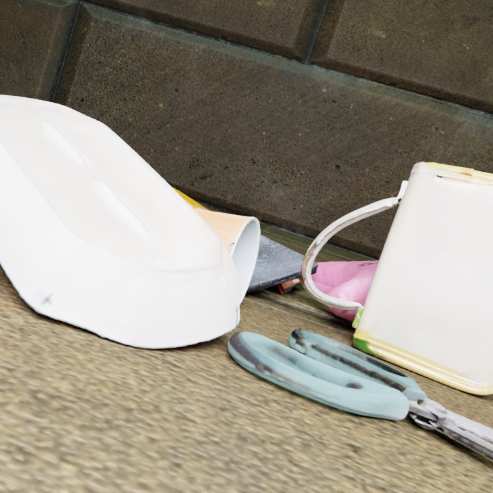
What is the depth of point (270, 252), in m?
0.742
